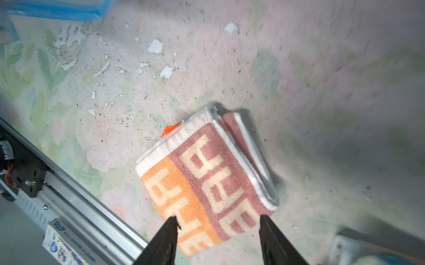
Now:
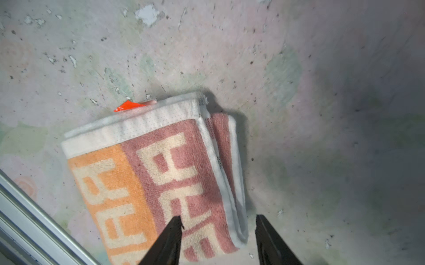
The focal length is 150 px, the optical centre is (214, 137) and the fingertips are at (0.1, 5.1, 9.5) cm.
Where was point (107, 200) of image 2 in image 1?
[168, 199]
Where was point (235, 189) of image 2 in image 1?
[257, 166]
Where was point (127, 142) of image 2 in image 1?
[172, 153]
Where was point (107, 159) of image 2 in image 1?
[163, 168]
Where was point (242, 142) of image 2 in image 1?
[252, 129]
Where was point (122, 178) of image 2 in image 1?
[175, 179]
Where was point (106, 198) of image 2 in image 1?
[168, 198]
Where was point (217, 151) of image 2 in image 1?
[232, 139]
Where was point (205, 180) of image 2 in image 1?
[230, 164]
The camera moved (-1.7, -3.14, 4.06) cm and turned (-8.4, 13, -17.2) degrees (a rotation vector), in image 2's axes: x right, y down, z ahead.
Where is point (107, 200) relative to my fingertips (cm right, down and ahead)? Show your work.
In image 1: (168, 199)
Lens distortion: small
Without the rotation = (168, 199) rotated by (8.4, -13, 17.2) degrees = (116, 158)
Disparity in y = 158 - 200 = -42 px
Pixels from centre = 158 - 137 = 21 px
Depth = (focal length * move down - pixels from centre * move ahead) / disparity = (150 * (-3.14) - 21 * 4.06) / (-42) = (-471 - 85.26) / (-42) = -556.26 / (-42) = 13.2 cm
Right of the camera ~ -9.5 cm
Down from the camera ~ 5.2 cm
From the fingertips = (right, down, depth) - fingertips = (-9.5, 5.2, 13.2) - (0.1, 5.1, 9.5) = (-9.6, 0.1, 3.7) cm
Between the fingers? no
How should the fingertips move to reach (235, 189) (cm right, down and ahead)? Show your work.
In image 1: (257, 166)
Lens distortion: small
Without the rotation = (257, 166) rotated by (8.4, -13, 17.2) degrees = (215, 149)
Disparity in y = 149 - 189 = -40 px
Pixels from centre = 149 - 137 = 12 px
Depth = (focal length * move down - pixels from centre * move ahead) / disparity = (150 * (-3.14) - 12 * 4.06) / (-40) = (-471 - 48.72) / (-40) = -519.72 / (-40) = 13.0 cm
Right of the camera ~ 1.8 cm
Down from the camera ~ 4.3 cm
From the fingertips = (right, down, depth) - fingertips = (1.8, 4.3, 13.0) - (0.1, 5.1, 9.5) = (1.7, -0.8, 3.5) cm
Between the fingers? no
